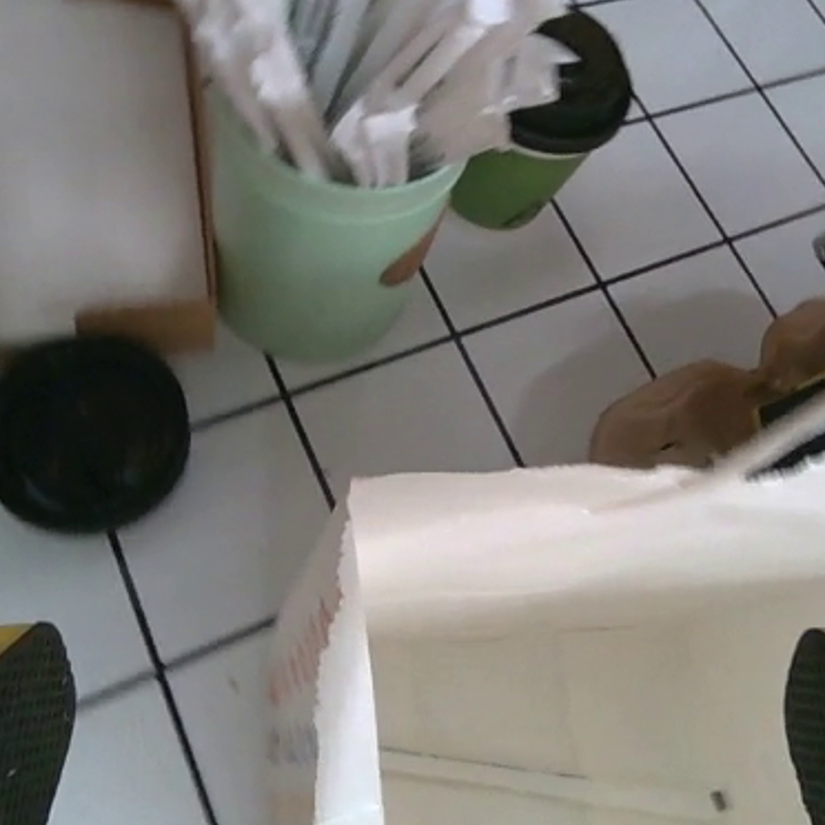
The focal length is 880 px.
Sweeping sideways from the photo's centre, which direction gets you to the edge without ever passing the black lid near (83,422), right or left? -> Right
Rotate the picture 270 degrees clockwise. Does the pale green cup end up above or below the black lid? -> Above
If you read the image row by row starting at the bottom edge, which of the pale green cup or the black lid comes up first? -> The black lid
